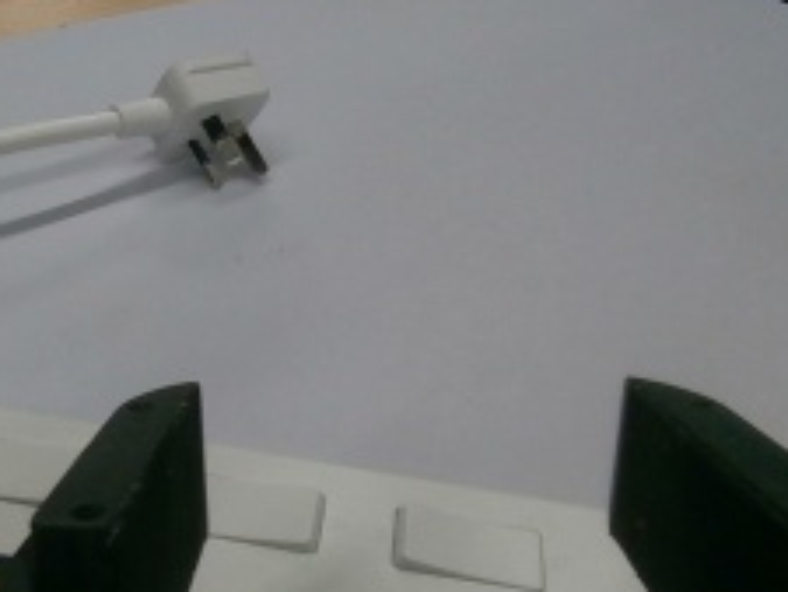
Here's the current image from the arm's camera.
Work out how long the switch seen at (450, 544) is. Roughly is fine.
Probably 0.03m.
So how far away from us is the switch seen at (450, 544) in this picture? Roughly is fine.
Depth: 0.15m.
